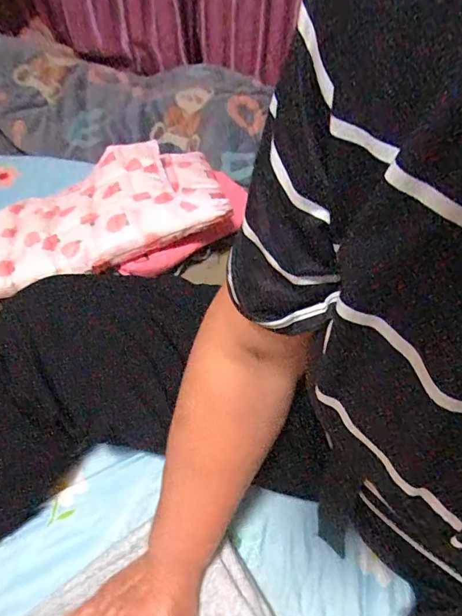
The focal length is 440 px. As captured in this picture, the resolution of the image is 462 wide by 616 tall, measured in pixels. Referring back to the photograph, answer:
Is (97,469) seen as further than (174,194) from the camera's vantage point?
No

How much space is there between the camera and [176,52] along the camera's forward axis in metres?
1.761

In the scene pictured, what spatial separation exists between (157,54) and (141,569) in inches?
68.94

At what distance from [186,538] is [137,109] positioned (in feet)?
5.003

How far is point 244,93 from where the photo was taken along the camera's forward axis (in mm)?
1584

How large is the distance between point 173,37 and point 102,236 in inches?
56.58

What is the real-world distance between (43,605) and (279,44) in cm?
173.6

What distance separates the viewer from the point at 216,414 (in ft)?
1.088

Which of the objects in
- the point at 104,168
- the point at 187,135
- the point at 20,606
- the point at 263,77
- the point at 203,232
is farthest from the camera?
the point at 263,77

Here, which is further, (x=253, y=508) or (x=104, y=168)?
(x=104, y=168)

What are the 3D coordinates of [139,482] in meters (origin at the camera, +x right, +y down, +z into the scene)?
(-0.099, 0.189, 0.448)

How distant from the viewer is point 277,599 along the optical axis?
0.393 meters

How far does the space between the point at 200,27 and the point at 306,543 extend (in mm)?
1586

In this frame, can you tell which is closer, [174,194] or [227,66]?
[174,194]

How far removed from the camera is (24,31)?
2.110 m

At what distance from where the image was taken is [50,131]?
1533 millimetres

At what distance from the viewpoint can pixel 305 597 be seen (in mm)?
395

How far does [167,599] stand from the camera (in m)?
0.341

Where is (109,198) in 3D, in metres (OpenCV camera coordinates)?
(-0.153, -0.132, 0.560)

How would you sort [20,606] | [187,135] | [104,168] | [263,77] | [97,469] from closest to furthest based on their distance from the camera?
[20,606]
[97,469]
[104,168]
[187,135]
[263,77]

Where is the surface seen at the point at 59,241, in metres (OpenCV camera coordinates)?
(-0.205, -0.076, 0.522)

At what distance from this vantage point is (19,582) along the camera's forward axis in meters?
0.386

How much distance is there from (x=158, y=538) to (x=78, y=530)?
0.116 m
